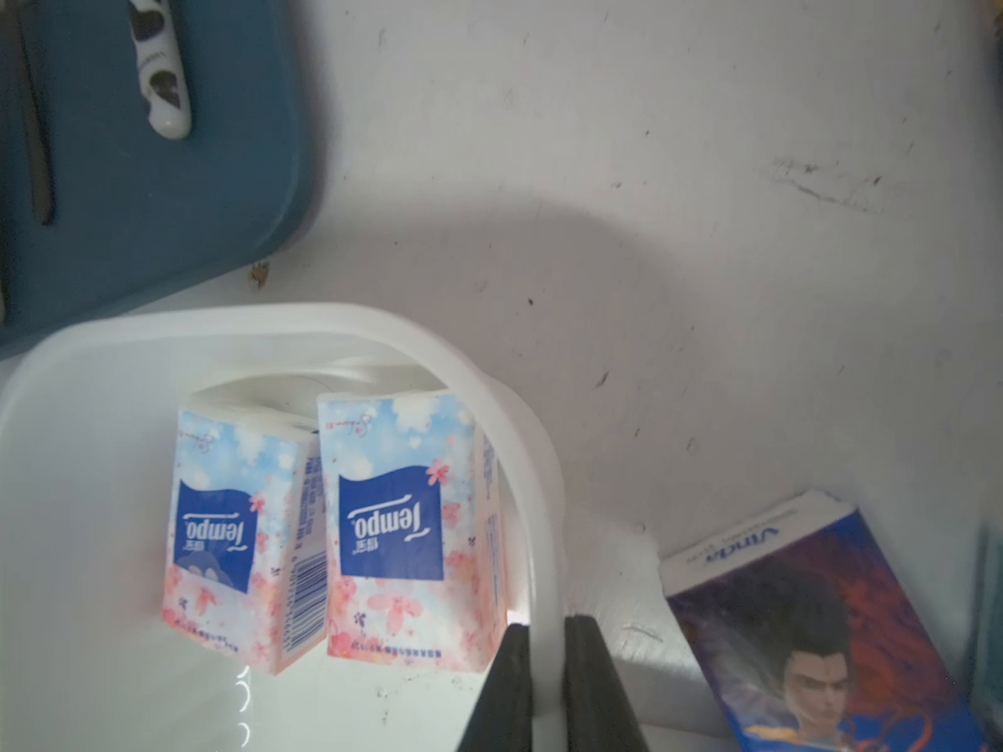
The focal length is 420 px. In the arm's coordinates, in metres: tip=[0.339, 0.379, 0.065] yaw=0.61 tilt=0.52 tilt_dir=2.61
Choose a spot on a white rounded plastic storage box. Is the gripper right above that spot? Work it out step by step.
White rounded plastic storage box: pixel (93, 452)
Where the gripper would land: (557, 552)
Error right in the picture ≈ -0.137 m
Error up in the picture ≈ 0.032 m
Picture right, in the arm's axes = (cos(yaw), sin(yaw)) = (cos(0.61), sin(0.61)) = (0.820, 0.573)
Picture up, in the arm's axes = (-sin(yaw), cos(yaw)) = (-0.573, 0.820)
Move = error right · picture right + error up · picture up = -0.137 · (0.820, 0.573) + 0.032 · (-0.573, 0.820) = (-0.131, -0.052) m
Target = tip + move = (0.339, 0.379) + (-0.131, -0.052) = (0.208, 0.327) m
Length of the move = √((-0.131)² + (-0.052)²) = 0.141 m
Lined up (within 0.02 m)? 0.141 ≥ 0.02, so no
